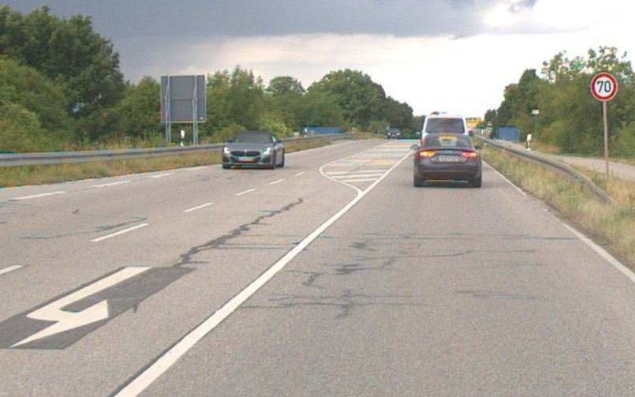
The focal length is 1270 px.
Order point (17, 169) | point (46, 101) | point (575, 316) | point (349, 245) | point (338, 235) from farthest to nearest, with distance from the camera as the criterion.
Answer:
point (46, 101) → point (17, 169) → point (338, 235) → point (349, 245) → point (575, 316)

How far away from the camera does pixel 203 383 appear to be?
782 cm

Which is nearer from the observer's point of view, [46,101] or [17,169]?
[17,169]

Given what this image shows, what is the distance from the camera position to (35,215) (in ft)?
72.7

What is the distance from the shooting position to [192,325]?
10.0 metres

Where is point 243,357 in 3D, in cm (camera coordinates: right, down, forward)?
(-49, 101, 866)

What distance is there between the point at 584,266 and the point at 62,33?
60.5 m

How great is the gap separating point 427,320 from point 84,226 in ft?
34.2

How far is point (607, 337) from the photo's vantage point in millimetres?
9444

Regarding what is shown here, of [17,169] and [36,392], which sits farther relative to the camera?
[17,169]

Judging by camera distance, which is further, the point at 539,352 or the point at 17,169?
the point at 17,169

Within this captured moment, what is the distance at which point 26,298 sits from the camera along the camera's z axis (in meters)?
11.6

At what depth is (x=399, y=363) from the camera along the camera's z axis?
27.8 ft

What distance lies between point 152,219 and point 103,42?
175 feet

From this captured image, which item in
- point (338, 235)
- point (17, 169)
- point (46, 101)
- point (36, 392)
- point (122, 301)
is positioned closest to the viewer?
point (36, 392)

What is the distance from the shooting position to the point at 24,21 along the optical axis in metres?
72.9

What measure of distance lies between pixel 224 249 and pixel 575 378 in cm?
879

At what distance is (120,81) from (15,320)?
64.6 meters

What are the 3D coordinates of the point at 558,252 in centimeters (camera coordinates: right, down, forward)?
(301, 65, 1575)

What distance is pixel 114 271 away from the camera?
1381 cm

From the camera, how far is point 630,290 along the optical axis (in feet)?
40.1

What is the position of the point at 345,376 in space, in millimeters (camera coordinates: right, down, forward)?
(178, 1062, 8066)

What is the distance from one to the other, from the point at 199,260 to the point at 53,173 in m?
22.5
